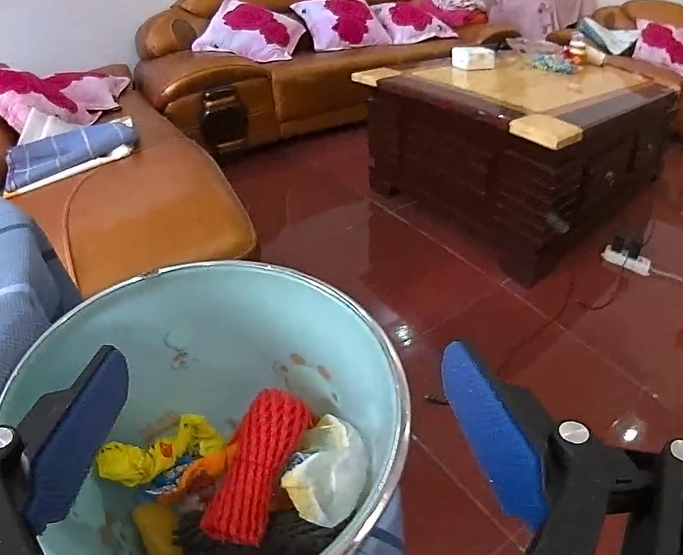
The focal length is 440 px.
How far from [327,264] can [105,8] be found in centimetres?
205.6

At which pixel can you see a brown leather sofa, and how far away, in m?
(116,195), 0.848 m

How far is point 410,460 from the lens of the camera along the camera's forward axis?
80.4cm

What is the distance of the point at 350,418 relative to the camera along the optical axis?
0.28m

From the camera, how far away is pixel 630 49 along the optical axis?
223.7 cm

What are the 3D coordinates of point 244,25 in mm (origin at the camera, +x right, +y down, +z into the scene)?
(-453, -1243, 1886)

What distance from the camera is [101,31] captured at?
1.96 metres

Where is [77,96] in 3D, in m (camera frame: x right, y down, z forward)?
(-1.031, -0.702, 1.395)

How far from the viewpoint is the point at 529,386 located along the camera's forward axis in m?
0.92

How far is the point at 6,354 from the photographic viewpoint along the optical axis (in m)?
0.20

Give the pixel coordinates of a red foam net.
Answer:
(261, 465)

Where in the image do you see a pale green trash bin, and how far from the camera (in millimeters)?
[214,301], 294 millimeters

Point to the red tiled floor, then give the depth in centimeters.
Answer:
[534,330], 104.1 centimeters

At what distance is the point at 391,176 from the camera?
1.51m

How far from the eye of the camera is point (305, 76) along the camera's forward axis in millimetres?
1814

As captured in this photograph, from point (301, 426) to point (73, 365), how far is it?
0.16 metres

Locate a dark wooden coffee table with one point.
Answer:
(521, 132)

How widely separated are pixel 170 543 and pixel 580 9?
4242 mm

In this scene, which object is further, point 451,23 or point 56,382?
point 451,23

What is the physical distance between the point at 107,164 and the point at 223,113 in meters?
0.85

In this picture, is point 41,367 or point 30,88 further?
point 30,88

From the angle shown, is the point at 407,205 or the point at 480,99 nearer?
the point at 480,99
